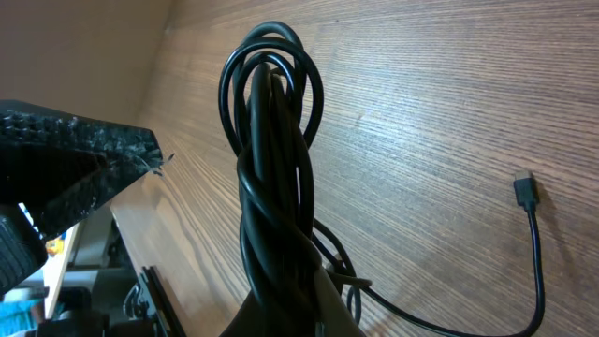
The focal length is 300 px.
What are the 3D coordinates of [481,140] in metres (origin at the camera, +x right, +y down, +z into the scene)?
(0.125, -0.018, 0.203)

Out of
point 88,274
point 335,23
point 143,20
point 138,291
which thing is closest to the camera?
point 335,23

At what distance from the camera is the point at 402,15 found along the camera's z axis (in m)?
0.267

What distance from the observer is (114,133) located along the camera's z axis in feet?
0.409

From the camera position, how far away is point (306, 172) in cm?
7.8

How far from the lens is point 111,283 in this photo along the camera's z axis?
2.127 metres

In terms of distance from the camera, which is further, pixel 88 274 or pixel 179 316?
pixel 88 274

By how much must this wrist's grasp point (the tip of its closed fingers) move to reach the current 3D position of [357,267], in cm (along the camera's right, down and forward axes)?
(5.1, 4.8, 15.9)

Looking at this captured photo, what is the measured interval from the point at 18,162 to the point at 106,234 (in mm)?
2236

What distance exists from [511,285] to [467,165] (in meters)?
0.078

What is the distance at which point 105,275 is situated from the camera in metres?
2.091

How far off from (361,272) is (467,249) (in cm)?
8.5

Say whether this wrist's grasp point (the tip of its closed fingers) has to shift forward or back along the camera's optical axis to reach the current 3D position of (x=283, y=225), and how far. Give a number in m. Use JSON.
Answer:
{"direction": "back", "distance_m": 0.030}

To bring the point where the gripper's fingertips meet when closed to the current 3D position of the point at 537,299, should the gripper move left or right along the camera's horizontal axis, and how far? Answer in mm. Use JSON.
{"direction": "right", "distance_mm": 135}

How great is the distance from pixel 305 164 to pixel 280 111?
16 millimetres

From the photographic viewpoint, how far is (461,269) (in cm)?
19.8

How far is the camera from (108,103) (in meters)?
0.769

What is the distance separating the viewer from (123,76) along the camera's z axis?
2.524 feet

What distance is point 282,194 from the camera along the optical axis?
71 mm

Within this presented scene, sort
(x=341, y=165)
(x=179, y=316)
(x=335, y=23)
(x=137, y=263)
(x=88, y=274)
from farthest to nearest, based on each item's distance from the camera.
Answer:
1. (x=88, y=274)
2. (x=137, y=263)
3. (x=179, y=316)
4. (x=335, y=23)
5. (x=341, y=165)

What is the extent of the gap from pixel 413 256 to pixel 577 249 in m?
0.092

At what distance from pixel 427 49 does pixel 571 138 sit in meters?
0.119

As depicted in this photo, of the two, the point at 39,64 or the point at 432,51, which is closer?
the point at 432,51

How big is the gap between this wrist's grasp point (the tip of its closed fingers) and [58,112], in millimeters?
124

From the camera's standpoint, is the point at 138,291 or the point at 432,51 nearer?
the point at 432,51

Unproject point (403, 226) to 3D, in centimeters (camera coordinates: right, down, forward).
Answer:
(8.2, 4.4, 23.1)

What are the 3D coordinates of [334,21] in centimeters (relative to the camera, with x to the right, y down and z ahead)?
(4.2, -16.0, 32.9)
